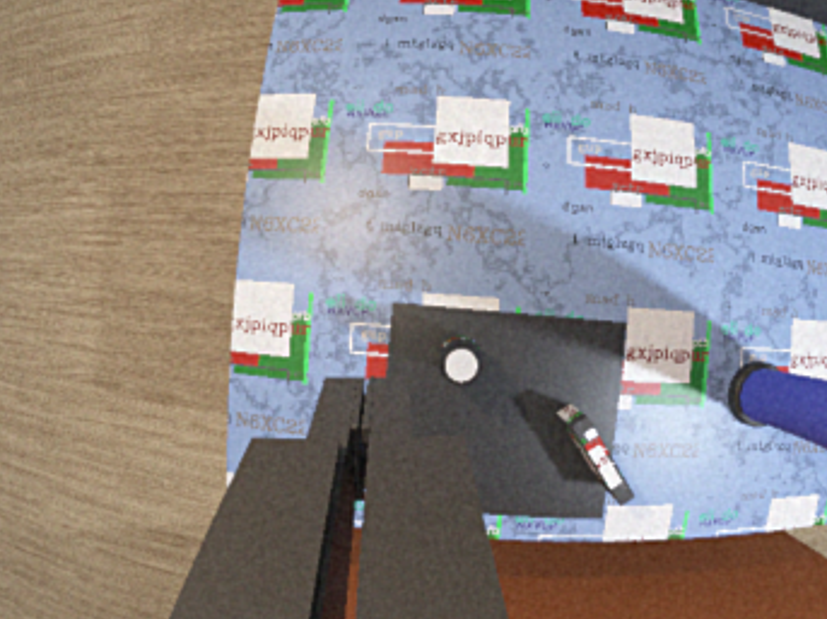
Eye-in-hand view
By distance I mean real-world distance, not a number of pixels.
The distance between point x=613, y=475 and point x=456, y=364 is 23.2 centimetres.
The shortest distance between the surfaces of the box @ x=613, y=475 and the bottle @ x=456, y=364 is 11.9 centimetres.
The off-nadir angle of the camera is 5°.
